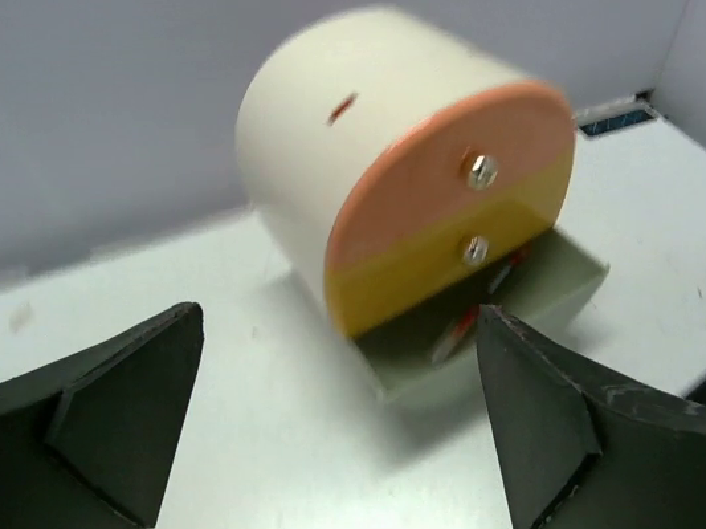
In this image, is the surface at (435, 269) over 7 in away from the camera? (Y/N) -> Y.
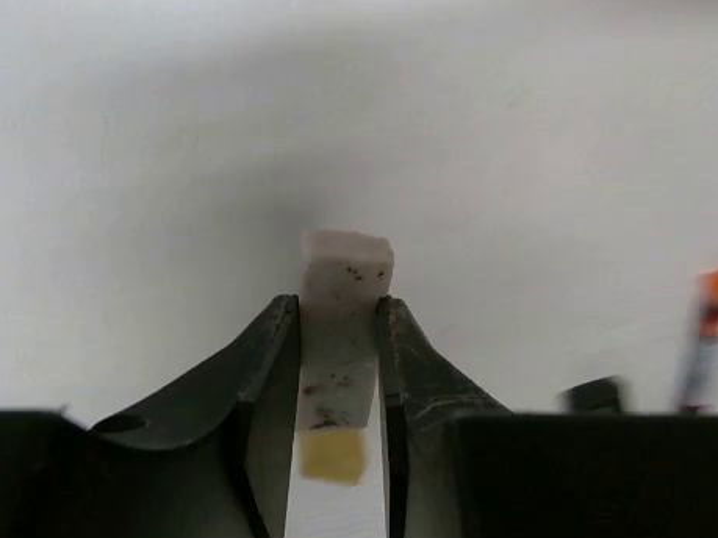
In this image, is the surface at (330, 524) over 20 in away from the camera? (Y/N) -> N.
